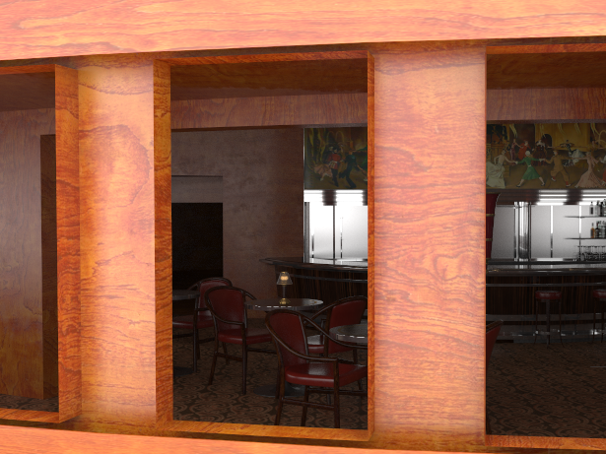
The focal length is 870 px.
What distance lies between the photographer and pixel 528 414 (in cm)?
619

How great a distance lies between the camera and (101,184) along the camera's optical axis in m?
3.65

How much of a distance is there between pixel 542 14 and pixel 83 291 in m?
2.13

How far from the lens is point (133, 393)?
363cm

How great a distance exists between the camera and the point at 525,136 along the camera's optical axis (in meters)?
15.0

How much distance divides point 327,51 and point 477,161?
715mm

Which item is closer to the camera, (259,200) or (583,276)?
(583,276)

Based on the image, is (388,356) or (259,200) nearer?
(388,356)

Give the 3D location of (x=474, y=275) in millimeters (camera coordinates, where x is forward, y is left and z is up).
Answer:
(3276, -648, -182)

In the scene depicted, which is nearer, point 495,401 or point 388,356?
point 388,356

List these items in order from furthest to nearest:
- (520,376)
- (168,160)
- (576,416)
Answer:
(520,376), (576,416), (168,160)

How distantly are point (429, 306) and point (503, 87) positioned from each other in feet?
8.68

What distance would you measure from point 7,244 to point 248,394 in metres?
2.25

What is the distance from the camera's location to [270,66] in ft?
15.6

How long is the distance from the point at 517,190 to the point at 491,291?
11.0ft

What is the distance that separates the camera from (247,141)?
1503 cm

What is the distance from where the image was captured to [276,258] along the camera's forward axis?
14742 millimetres

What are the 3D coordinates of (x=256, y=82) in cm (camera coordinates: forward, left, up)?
(536, 28, 88)

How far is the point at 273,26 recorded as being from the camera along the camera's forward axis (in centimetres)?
321

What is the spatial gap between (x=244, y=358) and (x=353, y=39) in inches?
168

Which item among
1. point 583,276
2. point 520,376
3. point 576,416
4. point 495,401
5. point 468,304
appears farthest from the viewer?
point 583,276

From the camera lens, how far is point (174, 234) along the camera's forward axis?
90.8 feet

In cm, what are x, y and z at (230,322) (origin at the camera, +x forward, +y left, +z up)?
(704, 58, -77)
